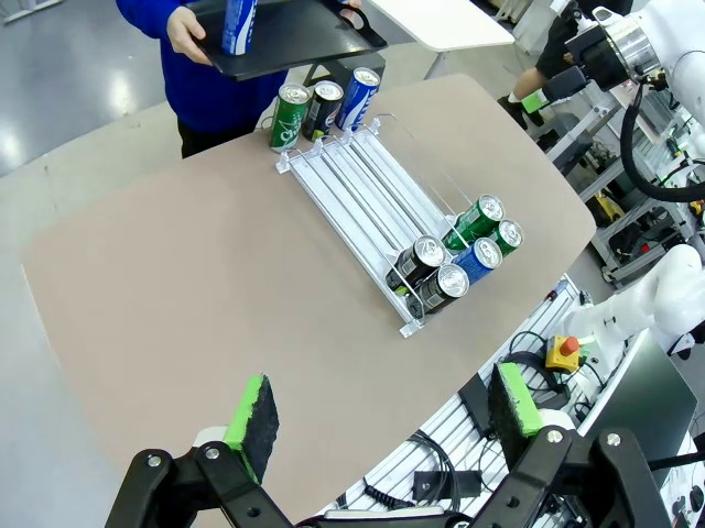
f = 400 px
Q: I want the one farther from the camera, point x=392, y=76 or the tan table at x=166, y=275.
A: point x=392, y=76
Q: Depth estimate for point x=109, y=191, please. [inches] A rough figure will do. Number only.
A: 58
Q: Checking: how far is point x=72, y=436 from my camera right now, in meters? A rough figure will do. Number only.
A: 1.05
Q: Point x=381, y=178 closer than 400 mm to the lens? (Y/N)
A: N
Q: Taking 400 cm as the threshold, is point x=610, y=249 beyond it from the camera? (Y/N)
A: N
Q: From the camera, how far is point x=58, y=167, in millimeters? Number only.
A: 1417
